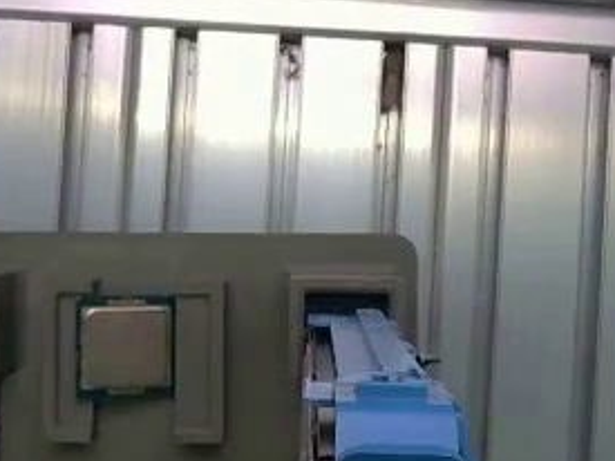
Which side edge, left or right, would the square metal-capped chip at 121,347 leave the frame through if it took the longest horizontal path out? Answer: right
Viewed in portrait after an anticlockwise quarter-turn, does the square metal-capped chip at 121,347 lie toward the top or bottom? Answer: bottom
